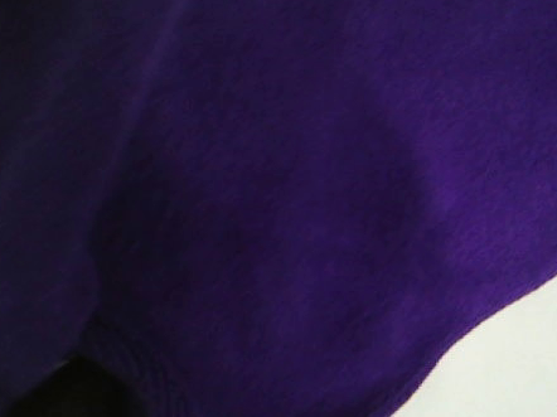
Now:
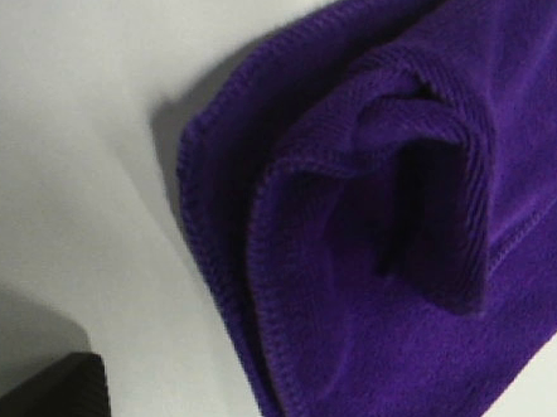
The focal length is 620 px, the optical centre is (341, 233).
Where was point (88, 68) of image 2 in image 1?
out of view
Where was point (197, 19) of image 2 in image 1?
out of view
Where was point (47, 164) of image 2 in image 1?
out of view
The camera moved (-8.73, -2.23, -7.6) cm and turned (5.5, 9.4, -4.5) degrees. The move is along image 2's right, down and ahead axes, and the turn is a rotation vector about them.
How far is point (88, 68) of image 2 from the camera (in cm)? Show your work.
Same point in image 1: out of view, so can't triangulate
Depth ≈ 12.4 cm
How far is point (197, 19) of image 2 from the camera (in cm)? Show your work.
Same point in image 1: out of view, so can't triangulate
Depth ≈ 13.6 cm
